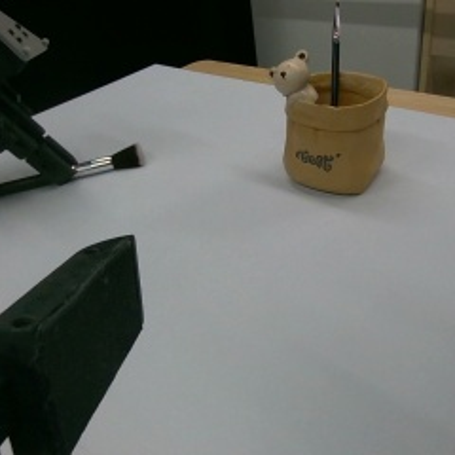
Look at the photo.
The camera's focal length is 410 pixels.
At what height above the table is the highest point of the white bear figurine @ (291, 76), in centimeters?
Its top is 10.2 cm up.

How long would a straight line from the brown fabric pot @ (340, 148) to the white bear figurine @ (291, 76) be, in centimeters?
Around 6.3 cm, point to point.

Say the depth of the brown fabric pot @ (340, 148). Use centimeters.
Looks like 30.6 cm.

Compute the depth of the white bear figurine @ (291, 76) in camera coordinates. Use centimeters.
Roughly 29.3 cm.

